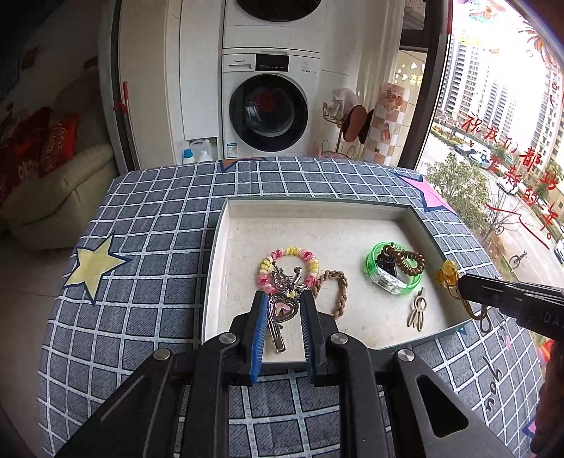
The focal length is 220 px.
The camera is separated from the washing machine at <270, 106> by 1068mm.
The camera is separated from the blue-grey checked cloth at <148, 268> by 230mm.
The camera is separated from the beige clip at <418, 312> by 207mm.
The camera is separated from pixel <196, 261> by 245mm.
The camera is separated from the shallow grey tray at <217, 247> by 233mm.
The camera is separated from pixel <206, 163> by 412mm.
